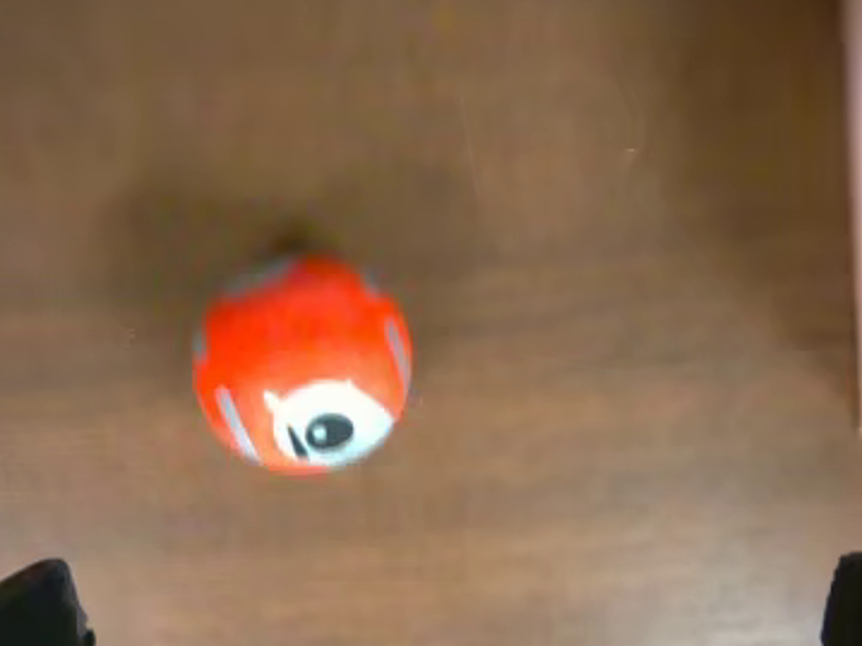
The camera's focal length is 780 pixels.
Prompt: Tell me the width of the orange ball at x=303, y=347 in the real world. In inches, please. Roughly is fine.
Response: About 2in

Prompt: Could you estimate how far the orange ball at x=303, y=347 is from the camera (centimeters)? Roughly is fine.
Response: About 19cm

